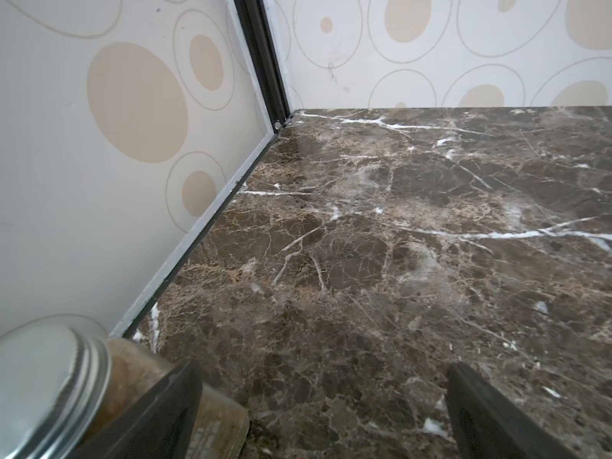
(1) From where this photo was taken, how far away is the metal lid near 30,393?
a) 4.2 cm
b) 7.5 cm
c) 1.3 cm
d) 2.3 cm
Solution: b)
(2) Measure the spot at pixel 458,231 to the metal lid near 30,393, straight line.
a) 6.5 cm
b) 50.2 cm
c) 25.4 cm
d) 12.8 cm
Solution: c)
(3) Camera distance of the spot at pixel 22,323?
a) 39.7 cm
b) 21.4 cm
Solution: b)
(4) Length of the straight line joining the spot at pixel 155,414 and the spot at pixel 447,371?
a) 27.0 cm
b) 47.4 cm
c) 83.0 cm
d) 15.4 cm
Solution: d)
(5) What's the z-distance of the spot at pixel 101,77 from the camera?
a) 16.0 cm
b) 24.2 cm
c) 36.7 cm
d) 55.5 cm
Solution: b)
